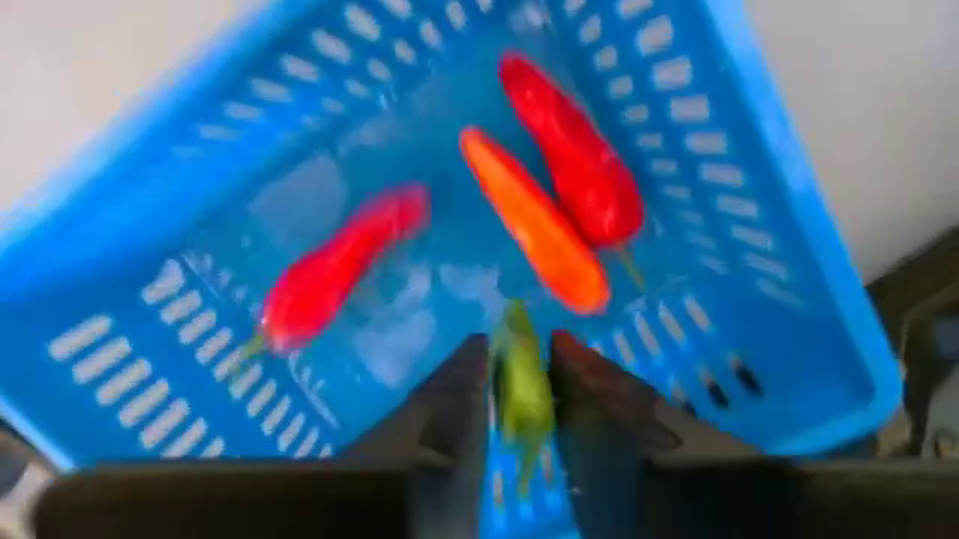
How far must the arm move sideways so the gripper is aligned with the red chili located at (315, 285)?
5.2cm left
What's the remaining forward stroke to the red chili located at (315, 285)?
roughly 1.8cm
